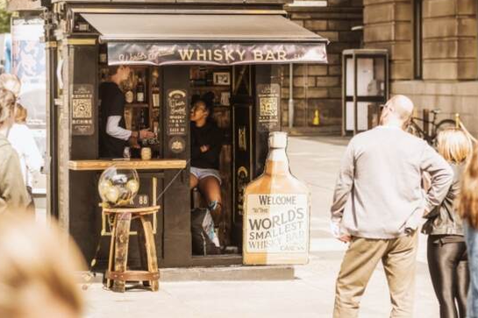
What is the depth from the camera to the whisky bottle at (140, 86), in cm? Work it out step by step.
Opposite edges: (139, 74), (139, 102)
True size across the line of sight: about 26.2 cm
Size in the image = 102 - 74 = 28 px
Focal length: about 1270 px
Distance = focal length * true size / size in the image = 1270 * 26.2 / 28 = 1188.4 cm
